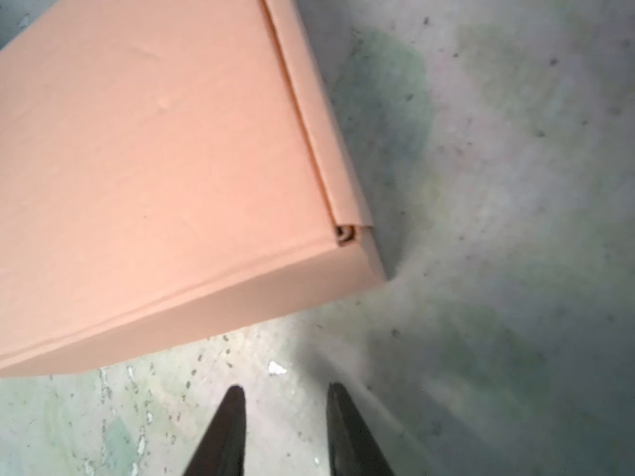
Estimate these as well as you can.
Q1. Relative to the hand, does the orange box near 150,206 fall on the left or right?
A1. left

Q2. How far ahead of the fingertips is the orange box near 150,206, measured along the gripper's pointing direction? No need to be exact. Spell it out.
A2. two centimetres

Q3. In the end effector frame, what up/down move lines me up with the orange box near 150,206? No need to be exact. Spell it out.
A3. up by five centimetres

